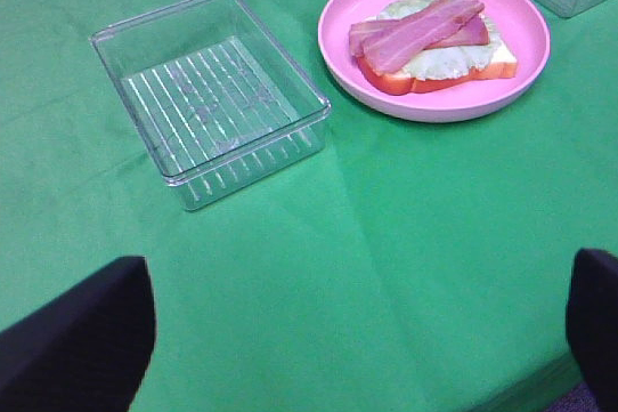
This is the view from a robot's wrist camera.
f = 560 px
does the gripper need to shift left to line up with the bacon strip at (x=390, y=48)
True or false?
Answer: False.
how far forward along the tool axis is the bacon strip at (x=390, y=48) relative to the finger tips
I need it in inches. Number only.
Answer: 15.3
